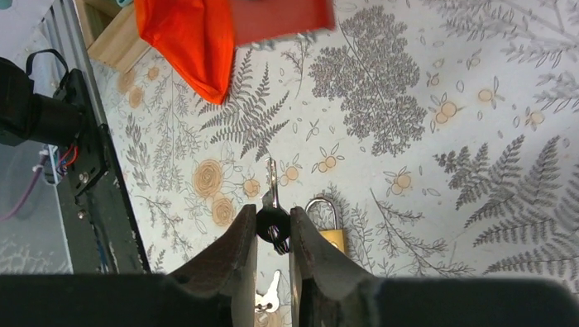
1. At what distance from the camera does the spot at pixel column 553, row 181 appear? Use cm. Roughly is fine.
22
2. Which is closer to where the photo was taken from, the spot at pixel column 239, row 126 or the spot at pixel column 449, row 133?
spot at pixel column 449, row 133
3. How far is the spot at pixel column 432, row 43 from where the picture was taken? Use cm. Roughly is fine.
27
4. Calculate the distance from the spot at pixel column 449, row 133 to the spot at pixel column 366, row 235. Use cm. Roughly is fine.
9
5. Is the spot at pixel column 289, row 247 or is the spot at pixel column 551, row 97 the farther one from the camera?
spot at pixel column 551, row 97
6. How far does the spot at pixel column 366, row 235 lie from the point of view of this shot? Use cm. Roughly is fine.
27
